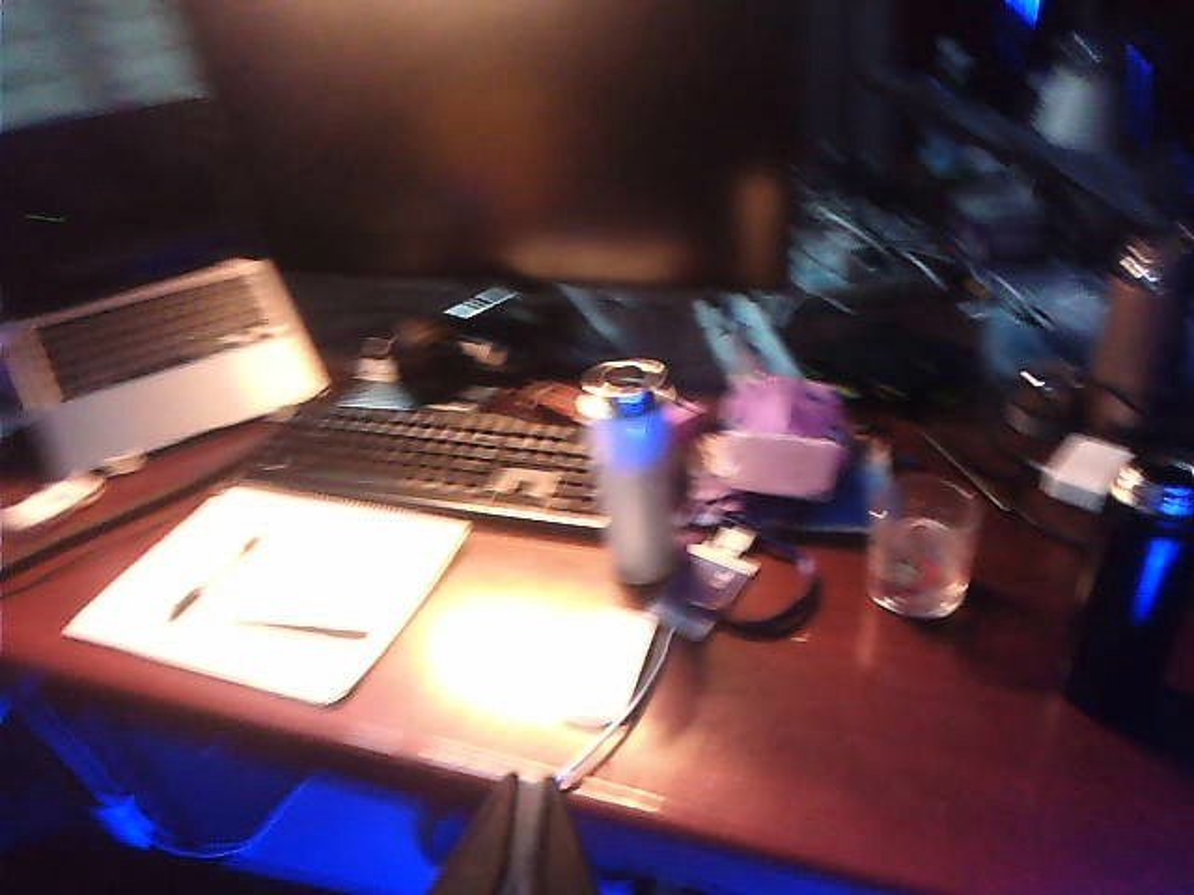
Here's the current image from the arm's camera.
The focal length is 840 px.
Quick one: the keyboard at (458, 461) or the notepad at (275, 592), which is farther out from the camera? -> The keyboard.
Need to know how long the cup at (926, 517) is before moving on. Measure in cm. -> 11.7 centimeters.
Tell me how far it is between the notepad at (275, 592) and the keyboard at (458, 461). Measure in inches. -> 8.8 inches.
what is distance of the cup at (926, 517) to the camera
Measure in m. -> 0.708 meters.
